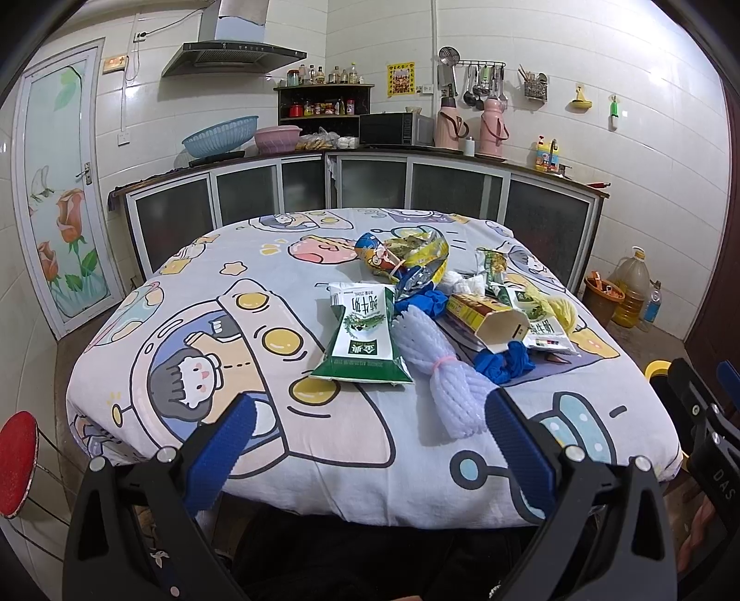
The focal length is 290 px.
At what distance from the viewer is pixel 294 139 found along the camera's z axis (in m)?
1.732

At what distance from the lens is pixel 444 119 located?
1.534 m

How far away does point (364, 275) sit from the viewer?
1.533 ft

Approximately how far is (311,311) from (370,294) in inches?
3.38

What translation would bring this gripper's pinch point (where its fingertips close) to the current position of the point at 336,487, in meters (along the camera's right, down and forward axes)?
(-0.025, 0.093, 0.052)

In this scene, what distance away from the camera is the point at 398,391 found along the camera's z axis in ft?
0.841

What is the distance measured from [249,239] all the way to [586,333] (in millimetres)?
700

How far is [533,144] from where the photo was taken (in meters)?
1.437

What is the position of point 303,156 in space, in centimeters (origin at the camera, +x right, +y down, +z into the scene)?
(-47.0, -110.9, 172.5)

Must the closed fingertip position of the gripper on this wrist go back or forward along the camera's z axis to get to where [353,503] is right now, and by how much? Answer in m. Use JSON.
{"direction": "forward", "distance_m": 0.047}

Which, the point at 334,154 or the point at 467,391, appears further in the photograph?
the point at 334,154

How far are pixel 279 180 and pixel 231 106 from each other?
0.912 meters

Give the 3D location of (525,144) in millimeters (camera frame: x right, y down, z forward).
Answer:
(1055, -1164, 1466)

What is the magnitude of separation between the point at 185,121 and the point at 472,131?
2.071 meters

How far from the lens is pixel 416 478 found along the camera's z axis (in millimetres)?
186

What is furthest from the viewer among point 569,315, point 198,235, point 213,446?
point 198,235

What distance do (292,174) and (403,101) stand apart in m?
1.105

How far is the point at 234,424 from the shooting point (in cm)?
9.2

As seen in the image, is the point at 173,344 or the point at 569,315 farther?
the point at 569,315

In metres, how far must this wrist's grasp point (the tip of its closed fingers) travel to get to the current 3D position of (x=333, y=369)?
0.122

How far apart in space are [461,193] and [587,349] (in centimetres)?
133.9

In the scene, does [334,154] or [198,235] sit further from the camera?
[334,154]

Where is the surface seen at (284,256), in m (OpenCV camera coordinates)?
(-0.166, -0.113, 0.526)

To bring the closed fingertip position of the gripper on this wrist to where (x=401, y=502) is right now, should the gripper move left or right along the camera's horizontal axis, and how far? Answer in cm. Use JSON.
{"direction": "right", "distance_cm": 2.3}

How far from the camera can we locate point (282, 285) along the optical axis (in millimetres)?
432

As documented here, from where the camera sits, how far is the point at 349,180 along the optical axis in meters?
1.846

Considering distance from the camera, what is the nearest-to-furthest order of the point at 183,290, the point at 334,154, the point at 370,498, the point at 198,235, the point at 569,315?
the point at 370,498 → the point at 569,315 → the point at 183,290 → the point at 198,235 → the point at 334,154
